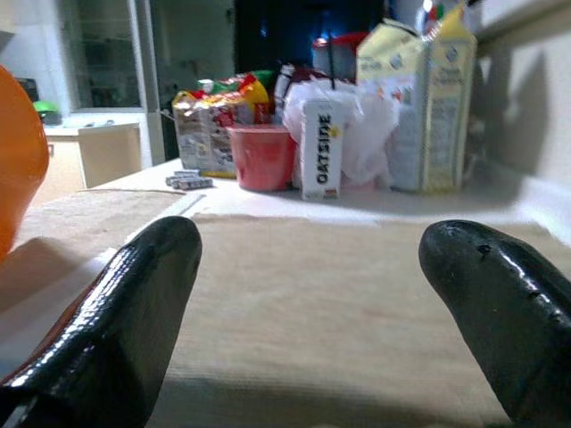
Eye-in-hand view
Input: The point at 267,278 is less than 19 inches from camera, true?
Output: Yes
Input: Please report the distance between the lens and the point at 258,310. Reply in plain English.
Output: Roughly 7.9 inches.
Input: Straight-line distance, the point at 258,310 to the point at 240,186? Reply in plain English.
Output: I'd say 13.0 inches.
